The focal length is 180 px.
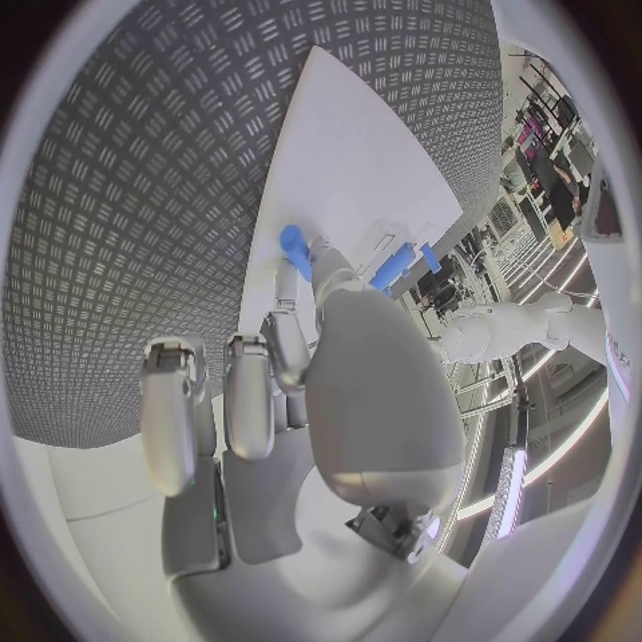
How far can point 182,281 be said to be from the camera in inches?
3.63

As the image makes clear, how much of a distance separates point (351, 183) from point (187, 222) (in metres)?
0.10

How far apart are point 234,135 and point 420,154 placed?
0.13m

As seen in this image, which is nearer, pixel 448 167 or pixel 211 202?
pixel 211 202

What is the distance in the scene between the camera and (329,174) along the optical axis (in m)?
0.09

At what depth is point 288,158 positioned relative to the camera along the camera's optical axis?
7.0cm

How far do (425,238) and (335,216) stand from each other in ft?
0.76

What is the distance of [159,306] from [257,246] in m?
0.07

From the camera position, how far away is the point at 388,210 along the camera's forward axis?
0.475 feet

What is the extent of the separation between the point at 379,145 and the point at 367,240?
84 mm

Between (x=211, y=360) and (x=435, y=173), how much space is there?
0.995ft

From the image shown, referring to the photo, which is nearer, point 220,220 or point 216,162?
point 216,162

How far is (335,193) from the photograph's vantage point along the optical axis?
3.99 inches

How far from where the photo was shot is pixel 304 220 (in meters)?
0.11

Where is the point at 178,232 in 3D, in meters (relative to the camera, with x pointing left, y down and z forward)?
(0.066, -0.035, 0.069)

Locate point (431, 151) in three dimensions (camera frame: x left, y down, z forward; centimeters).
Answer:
(-9.6, -11.2, 10.4)

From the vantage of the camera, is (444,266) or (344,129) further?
(444,266)

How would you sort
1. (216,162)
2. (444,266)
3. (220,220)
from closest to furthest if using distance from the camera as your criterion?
(216,162)
(220,220)
(444,266)

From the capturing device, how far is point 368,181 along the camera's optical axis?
0.10 metres

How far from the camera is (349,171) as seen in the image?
0.304 feet

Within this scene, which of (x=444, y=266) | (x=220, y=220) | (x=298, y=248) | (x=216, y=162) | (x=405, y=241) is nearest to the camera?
(x=216, y=162)

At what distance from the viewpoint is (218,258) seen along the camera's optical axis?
9.7 cm

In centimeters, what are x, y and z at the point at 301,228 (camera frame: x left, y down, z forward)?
(0.9, -4.9, 11.3)
